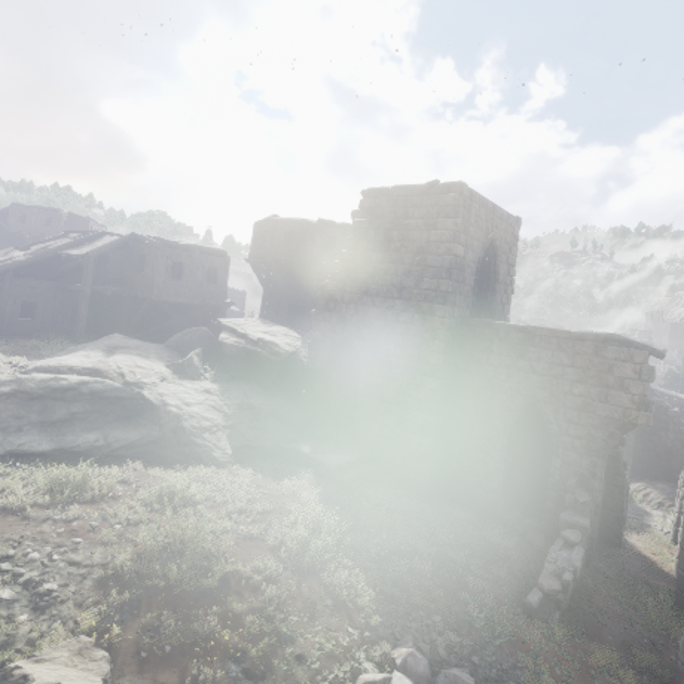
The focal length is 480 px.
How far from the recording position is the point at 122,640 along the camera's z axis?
26.0 ft

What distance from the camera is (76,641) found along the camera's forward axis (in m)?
7.44

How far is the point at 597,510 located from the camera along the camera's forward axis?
14191 millimetres

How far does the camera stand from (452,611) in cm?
1048

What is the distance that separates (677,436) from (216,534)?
26.3 meters

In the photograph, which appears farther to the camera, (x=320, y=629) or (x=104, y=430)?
(x=104, y=430)

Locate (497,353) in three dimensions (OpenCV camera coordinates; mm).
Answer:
(5226, 318, 15880)

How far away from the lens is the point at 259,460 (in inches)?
646

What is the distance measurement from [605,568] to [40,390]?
56.6 ft

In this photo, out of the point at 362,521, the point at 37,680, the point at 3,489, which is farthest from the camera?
the point at 362,521

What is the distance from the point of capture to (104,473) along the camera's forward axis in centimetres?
1246

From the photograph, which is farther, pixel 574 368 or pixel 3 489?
pixel 574 368

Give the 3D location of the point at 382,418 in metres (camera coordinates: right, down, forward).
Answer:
(1.51, 2.68, 17.42)

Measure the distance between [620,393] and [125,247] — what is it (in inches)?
940

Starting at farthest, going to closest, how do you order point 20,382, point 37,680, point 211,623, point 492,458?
point 492,458 → point 20,382 → point 211,623 → point 37,680

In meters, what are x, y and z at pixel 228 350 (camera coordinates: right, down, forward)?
(-4.68, 0.26, 20.01)

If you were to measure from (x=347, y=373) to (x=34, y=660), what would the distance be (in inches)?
542

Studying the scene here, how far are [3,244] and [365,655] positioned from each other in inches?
2416

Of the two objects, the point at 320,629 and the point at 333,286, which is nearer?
the point at 320,629

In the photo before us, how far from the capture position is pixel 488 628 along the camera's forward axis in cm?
1030

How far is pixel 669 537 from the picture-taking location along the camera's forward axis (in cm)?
1911

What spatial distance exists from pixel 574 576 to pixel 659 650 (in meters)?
2.40

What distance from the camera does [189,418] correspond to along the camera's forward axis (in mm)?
15357
